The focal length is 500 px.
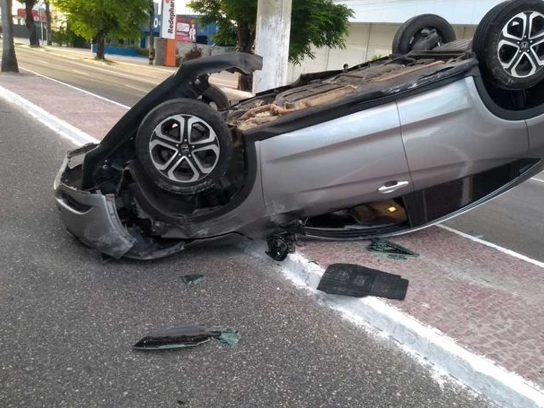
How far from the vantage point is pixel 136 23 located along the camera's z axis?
40.1 metres

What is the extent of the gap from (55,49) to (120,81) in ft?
115

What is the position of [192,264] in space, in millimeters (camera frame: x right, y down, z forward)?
(-608, 460, 3828)

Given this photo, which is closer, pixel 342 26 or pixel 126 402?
pixel 126 402

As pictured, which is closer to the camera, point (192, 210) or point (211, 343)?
point (211, 343)

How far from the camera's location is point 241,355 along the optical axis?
9.14ft

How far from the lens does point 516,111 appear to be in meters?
3.69

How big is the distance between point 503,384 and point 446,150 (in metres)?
1.77

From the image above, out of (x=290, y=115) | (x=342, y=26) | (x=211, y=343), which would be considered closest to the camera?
(x=211, y=343)

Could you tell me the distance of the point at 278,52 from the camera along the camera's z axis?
10515 millimetres

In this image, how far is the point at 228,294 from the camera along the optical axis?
3.43 metres

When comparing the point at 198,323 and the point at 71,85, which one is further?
the point at 71,85

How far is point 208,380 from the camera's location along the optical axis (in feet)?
8.45

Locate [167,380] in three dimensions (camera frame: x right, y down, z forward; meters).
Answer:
(-0.53, 0.90, 2.56)

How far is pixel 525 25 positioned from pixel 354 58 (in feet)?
97.3

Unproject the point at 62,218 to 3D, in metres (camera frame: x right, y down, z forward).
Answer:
(-1.60, 0.11, 3.86)

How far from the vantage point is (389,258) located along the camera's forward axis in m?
3.94

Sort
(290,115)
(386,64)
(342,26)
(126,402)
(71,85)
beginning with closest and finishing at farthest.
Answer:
(126,402) < (290,115) < (386,64) < (71,85) < (342,26)

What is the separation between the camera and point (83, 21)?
1490 inches

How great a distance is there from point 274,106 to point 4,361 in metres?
2.40

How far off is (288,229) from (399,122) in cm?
114

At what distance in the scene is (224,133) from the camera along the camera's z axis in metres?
3.46

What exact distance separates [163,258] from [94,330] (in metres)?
1.00
